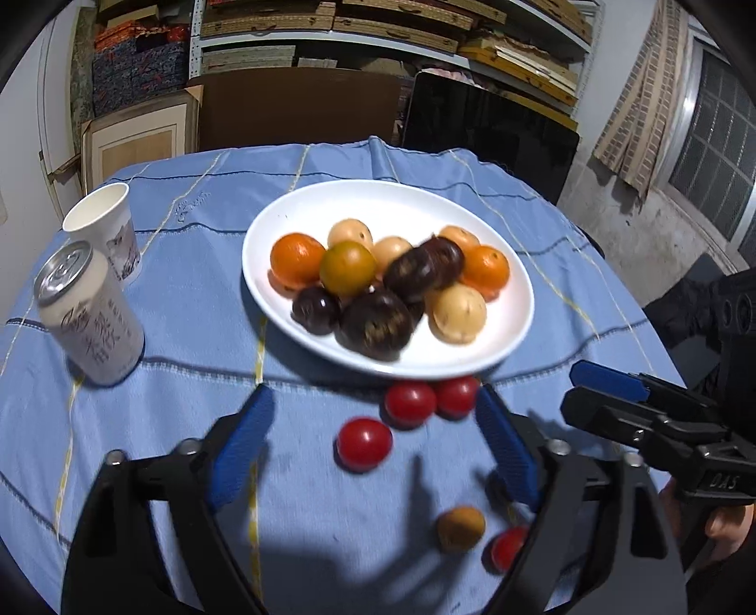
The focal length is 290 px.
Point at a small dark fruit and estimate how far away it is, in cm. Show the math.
Pixel: (316, 308)
Edge pixels: (296, 296), (336, 324)
Size in the image = √((336 - 296)² + (324 - 296)²) = 49 px
Actual size ≈ 3.2 cm
Distance = focal length × actual size / size in the image = 290 × 3.2 / 49 = 18.9 cm
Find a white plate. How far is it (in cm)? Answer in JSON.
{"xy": [408, 212], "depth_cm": 32.3}
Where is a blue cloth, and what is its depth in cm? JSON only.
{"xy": [345, 543], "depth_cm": 12.0}
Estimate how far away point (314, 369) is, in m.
0.19
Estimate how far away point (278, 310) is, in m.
0.19
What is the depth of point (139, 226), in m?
0.26
